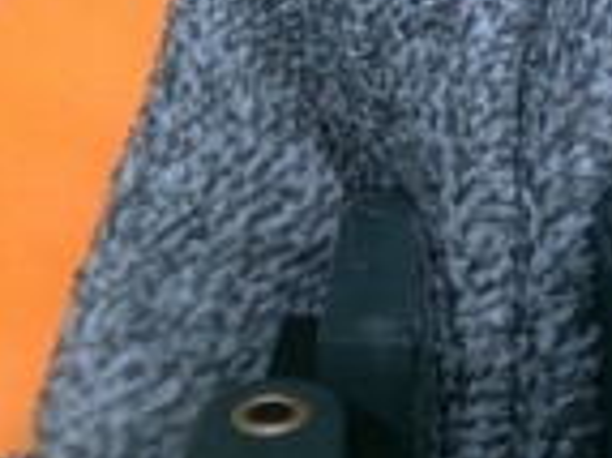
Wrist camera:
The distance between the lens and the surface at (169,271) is 98 millimeters.
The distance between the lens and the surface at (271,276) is 98 millimeters.
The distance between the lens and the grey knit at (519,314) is 88 millimeters.
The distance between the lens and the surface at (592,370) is 88 millimeters.
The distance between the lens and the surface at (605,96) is 95 millimeters.
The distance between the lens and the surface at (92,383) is 98 millimeters.
